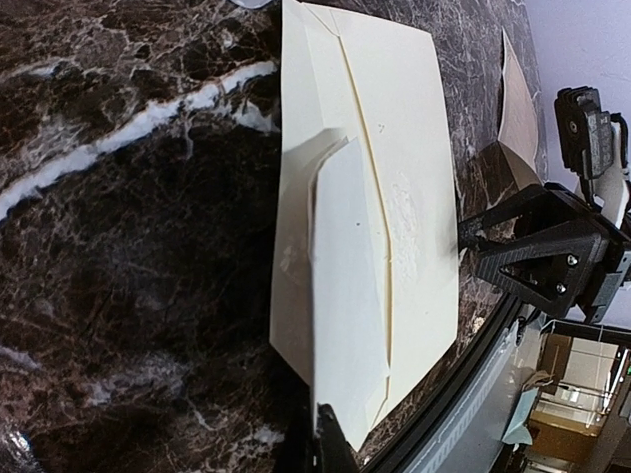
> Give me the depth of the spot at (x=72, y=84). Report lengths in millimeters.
Close to 67 mm.
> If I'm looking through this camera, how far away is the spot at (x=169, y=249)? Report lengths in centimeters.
It's 9.3 cm away.
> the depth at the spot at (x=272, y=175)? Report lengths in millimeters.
Around 116 mm.
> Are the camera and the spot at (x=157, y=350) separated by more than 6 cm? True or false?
true
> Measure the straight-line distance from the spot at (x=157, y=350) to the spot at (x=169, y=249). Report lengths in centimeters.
roughly 3.1 cm
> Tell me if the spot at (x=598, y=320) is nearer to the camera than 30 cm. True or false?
true
